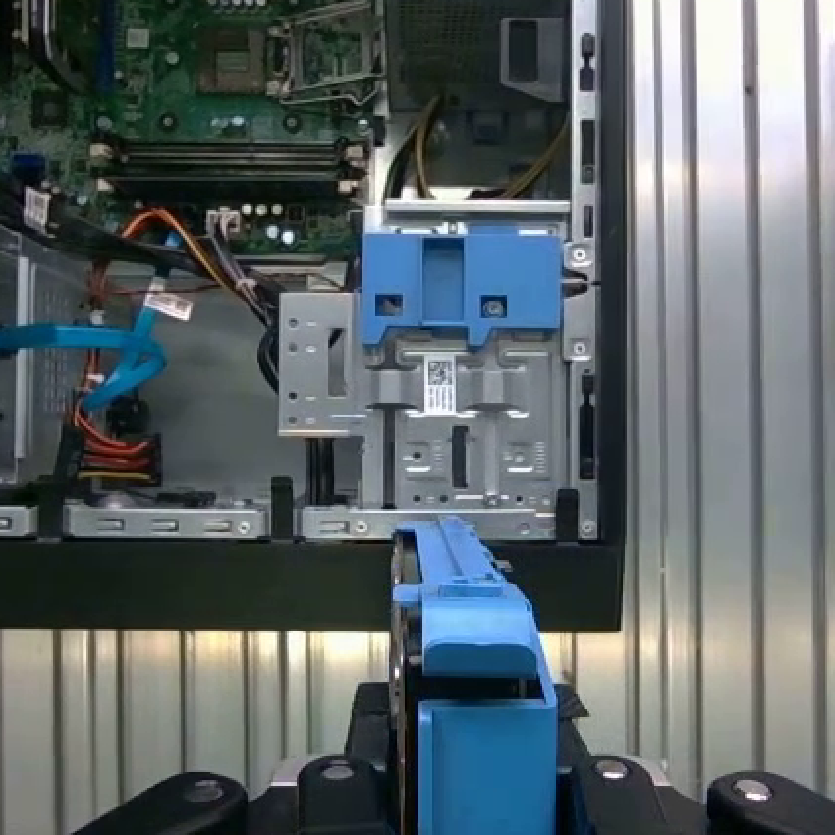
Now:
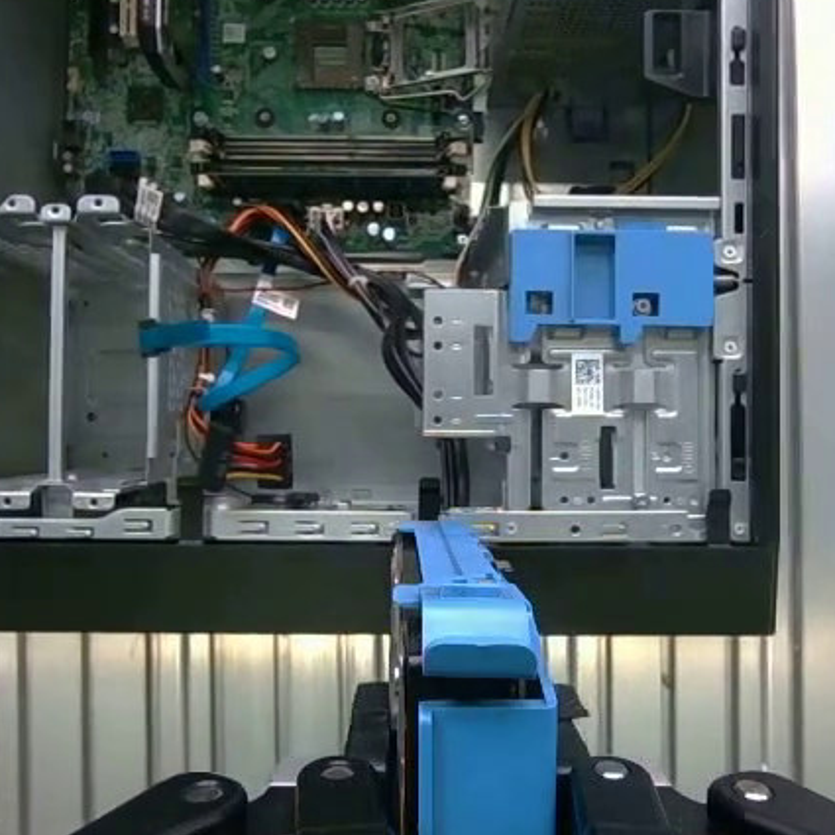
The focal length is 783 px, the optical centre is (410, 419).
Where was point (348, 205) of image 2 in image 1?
[247, 208]
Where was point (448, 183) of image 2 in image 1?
[343, 187]
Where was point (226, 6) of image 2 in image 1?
[130, 12]
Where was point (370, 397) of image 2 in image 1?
[274, 398]
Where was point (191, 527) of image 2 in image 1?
[50, 525]
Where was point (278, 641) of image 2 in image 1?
[184, 638]
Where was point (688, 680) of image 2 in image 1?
[589, 677]
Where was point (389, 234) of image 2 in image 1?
[289, 237]
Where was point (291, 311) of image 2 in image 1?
[184, 313]
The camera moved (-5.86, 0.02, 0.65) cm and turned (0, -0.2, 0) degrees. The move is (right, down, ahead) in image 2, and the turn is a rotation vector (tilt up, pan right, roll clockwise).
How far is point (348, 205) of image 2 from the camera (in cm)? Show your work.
Same point in image 1: (247, 208)
Lens distortion: small
With the camera's turn undone = (247, 208) rotated by (0, 0.2, 0) degrees = (250, 208)
Shift in x = 250 − 348 = -98 px
Pixels from centre = 250 − 410 = -160 px
Depth = (focal length × move right − pixels from centre × move ahead) ÷ shift = (783 × (-5.86) − (-160) × 0.65) ÷ (-98) = (-4588.38 − (-104)) ÷ (-98) = -4484.38 ÷ (-98) = 45.8 cm
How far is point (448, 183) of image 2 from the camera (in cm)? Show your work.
Same point in image 1: (343, 187)
Lens distortion: small
With the camera's turn undone = (343, 187) rotated by (0, 0.2, 0) degrees = (346, 187)
Shift in x = 346 − 448 = -102 px
Pixels from centre = 346 − 410 = -64 px
Depth = (focal length × move right − pixels from centre × move ahead) ÷ shift = (783 × (-5.86) − (-64) × 0.65) ÷ (-102) = (-4588.38 − (-41.6)) ÷ (-102) = -4546.78 ÷ (-102) = 44.6 cm
